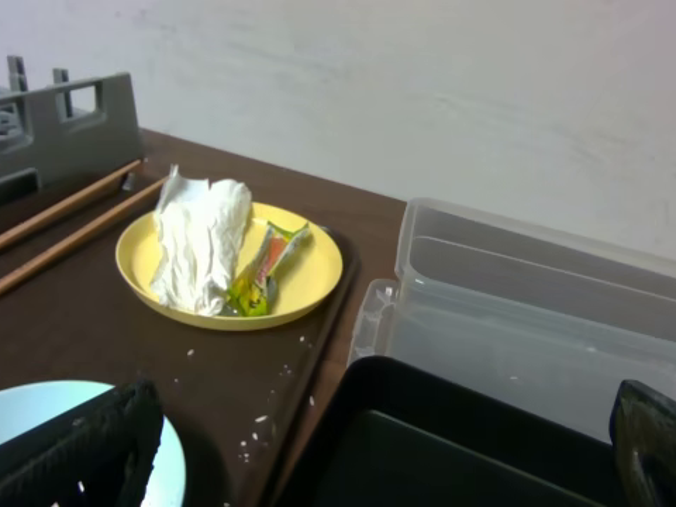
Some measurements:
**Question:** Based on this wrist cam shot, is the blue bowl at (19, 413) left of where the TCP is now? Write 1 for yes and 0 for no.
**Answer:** 1

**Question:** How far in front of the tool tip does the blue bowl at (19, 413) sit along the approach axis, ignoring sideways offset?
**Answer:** ~8.6 centimetres

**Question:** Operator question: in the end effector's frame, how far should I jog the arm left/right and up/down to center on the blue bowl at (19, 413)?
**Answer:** left by 16.8 centimetres / down by 8.4 centimetres

